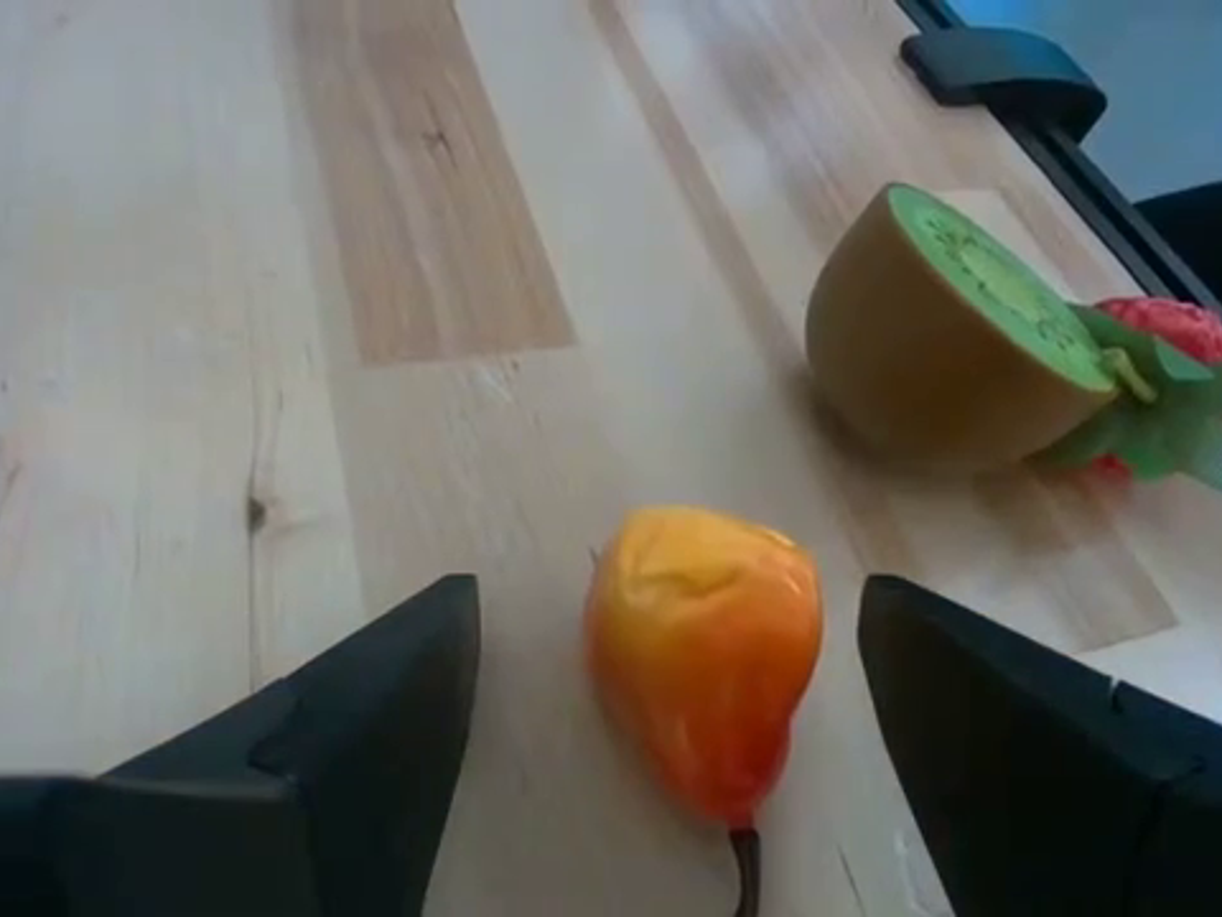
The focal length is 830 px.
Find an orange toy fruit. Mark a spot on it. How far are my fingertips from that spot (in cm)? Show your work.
Where the fingertips would meet: at (685, 610), depth ≈ 11.0 cm
Orange toy fruit: at (701, 599), depth ≈ 9.4 cm
Forward = object depth - fingertip depth = 9.4 - 11.0 = -1.6 cm
Right of the fingertips ≈ 0.0 cm
Down from the fingertips ≈ -0.4 cm
Straight-line distance = sqrt(forward^2 + right^2 + down^2) = sqrt((-1.6)^2 + 0.0^2 + (-0.4)^2) = 1.6 cm
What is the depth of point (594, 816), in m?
0.104
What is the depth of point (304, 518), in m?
0.118
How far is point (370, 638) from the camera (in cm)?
8.3
